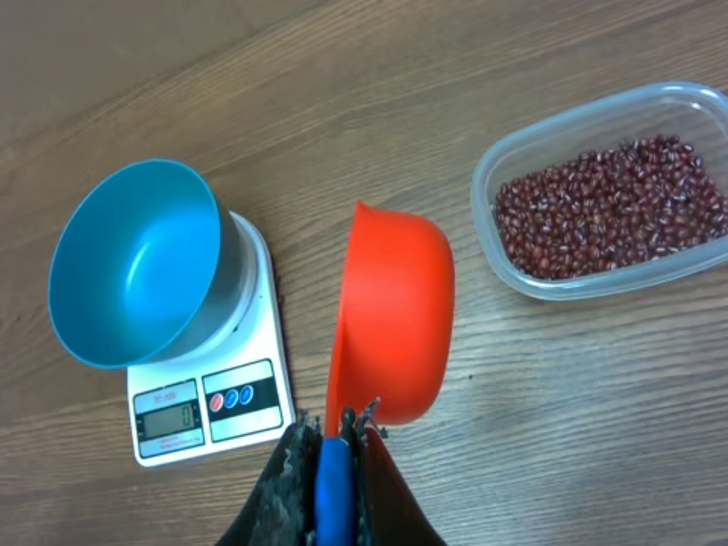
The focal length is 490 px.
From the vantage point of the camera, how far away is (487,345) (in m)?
0.367

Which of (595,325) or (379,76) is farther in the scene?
(379,76)

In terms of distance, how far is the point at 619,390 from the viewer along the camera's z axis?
0.331 m

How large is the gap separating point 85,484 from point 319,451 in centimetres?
47.2

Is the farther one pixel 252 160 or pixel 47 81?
pixel 47 81

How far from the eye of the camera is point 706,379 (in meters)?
0.318

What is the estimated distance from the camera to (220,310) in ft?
1.214

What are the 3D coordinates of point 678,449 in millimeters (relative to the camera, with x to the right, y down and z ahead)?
(196, 110, 312)

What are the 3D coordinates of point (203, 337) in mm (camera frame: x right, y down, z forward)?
(-123, 50, 375)

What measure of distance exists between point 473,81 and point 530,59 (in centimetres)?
4.9

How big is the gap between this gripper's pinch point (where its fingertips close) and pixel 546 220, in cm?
27.9

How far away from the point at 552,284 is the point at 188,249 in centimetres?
30.1

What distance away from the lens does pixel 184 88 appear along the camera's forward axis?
0.560 meters

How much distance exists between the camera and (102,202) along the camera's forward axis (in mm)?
410

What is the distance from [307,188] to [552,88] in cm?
22.8

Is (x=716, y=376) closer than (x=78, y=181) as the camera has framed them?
Yes

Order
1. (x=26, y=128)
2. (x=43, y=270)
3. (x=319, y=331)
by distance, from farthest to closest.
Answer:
(x=26, y=128)
(x=43, y=270)
(x=319, y=331)

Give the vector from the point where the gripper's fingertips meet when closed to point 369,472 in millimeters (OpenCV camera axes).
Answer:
(4, -5, -23)

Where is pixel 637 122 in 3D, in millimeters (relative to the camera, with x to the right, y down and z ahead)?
(180, -100, 329)

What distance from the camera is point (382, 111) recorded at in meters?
0.460

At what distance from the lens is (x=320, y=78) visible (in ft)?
1.628

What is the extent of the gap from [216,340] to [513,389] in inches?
9.22

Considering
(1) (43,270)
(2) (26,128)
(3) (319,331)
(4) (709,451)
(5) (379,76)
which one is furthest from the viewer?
(2) (26,128)

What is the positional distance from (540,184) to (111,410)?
0.428 metres

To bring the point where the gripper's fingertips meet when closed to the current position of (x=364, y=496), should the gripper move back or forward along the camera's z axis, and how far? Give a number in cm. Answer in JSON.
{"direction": "back", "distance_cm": 2.9}

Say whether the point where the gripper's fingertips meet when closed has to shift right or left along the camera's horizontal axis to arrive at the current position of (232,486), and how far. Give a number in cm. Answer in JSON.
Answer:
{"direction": "left", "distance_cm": 10.4}

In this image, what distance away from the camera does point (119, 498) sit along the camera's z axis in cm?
42.9
